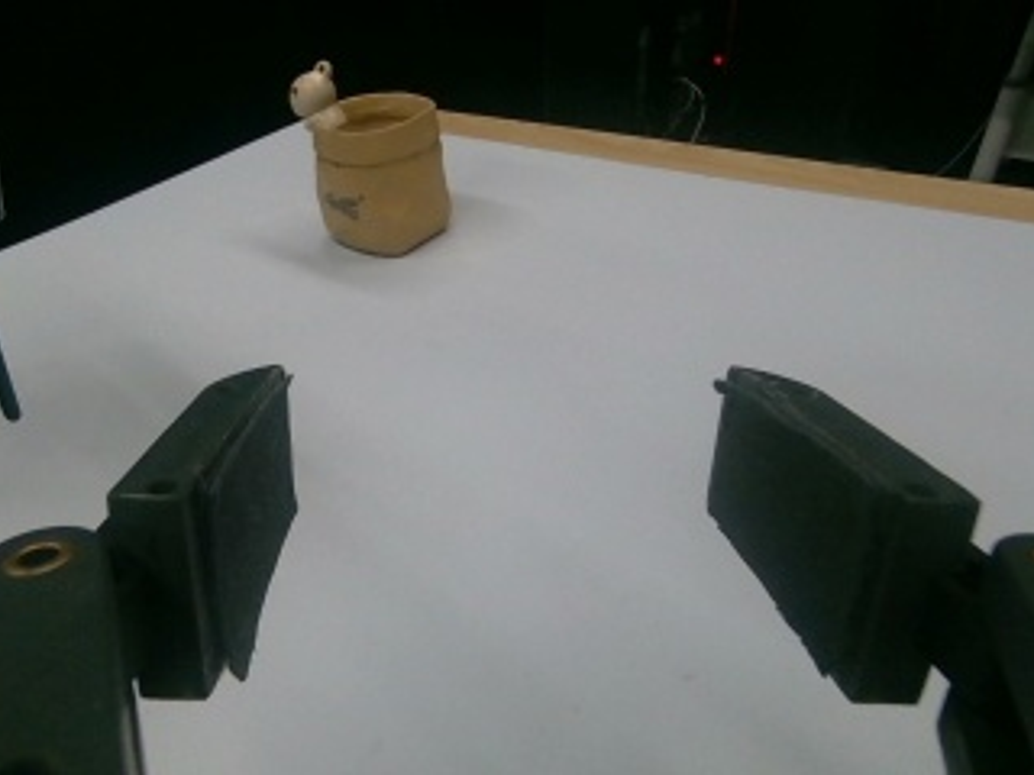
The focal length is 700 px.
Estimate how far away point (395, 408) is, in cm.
31.0
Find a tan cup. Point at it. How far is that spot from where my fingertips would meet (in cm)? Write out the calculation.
Where the fingertips would meet: at (496, 428), depth ≈ 11.2 cm
Tan cup: at (382, 185), depth ≈ 39.9 cm
Forward = object depth - fingertip depth = 39.9 - 11.2 = 28.7 cm
Right of the fingertips ≈ -4.2 cm
Down from the fingertips ≈ -12.1 cm
Straight-line distance = √(forward² + right² + down²) = √(28.7² + (-4.2)² + (-12.1)²) = 31.4 cm
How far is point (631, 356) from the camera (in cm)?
31.6
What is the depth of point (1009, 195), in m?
0.421
